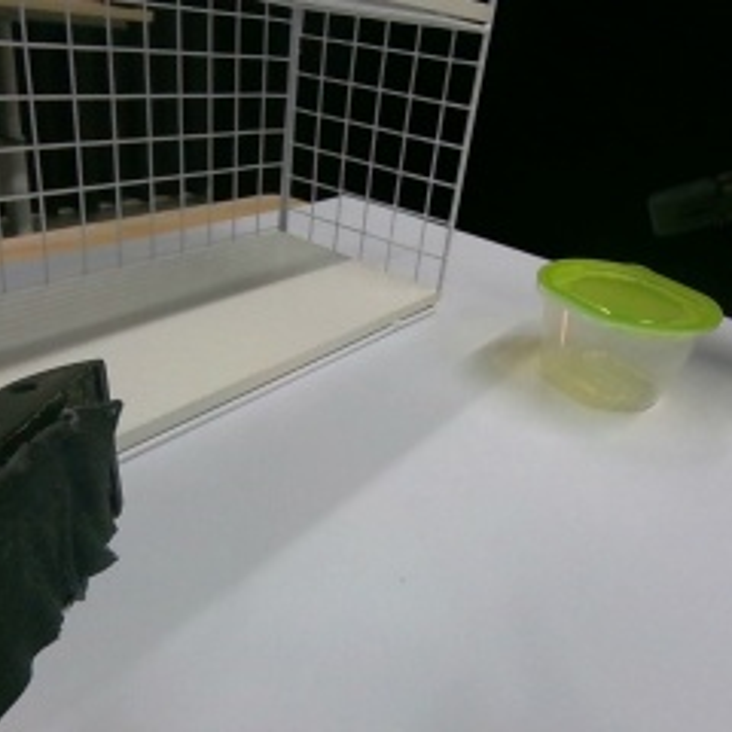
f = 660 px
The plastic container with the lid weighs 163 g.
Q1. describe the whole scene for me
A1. A white wire-grid rack with a pale flat base stands on a white surface, and a clear plastic container with a bright green lid sits to its right. A dark, ragged-edged piece, probably part of the gripper, pokes in from the left edge. The background is mostly black.

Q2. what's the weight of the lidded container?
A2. 163 g

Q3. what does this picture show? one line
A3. A wrist-camera view of a white surface with a wire-grid rack and a clear plastic container with a green lid.

Q4. How wide is the tub at pixel x=623, y=324, so I know how far to open the claw (cm)? Tell me briefly.
A4. Roughly 8.4 cm.

Q5. What depth would a depth sensor at the camera report for the tub at pixel x=623, y=324 (cm)? Tell me briefly.
A5. About 34.5 cm.

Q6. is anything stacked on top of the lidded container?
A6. No, nothing is sitting on top of it.

